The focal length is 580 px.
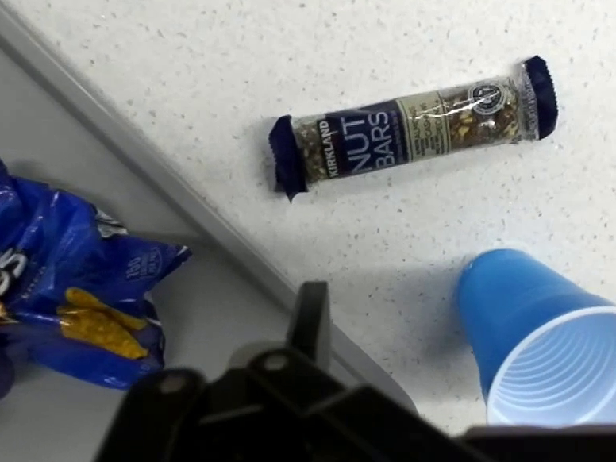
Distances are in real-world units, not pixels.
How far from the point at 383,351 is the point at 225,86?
0.187 metres

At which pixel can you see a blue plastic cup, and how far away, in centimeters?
(523, 299), 26.8 centimeters

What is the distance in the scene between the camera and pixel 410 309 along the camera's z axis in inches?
14.24

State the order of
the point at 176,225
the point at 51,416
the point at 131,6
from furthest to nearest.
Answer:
the point at 51,416
the point at 176,225
the point at 131,6

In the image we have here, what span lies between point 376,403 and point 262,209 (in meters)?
0.249

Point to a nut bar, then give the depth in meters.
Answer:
[411, 132], 0.304 meters

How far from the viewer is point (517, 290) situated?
283 millimetres

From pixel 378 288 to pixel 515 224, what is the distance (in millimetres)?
93

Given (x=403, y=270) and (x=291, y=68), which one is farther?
(x=403, y=270)

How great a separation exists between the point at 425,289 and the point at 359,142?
0.108 m

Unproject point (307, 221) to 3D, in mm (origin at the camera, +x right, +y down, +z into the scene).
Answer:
(0, -6, 340)

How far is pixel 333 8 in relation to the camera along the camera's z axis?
30.3 centimetres

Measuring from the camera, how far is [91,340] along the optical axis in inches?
11.54

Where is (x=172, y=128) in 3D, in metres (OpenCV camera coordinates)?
(-0.071, -0.054, 0.321)

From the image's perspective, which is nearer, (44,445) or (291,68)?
(291,68)

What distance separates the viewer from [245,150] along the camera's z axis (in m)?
0.325

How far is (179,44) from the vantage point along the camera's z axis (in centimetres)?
30.7

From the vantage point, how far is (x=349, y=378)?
372 mm

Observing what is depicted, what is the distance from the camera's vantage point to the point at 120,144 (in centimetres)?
30.9
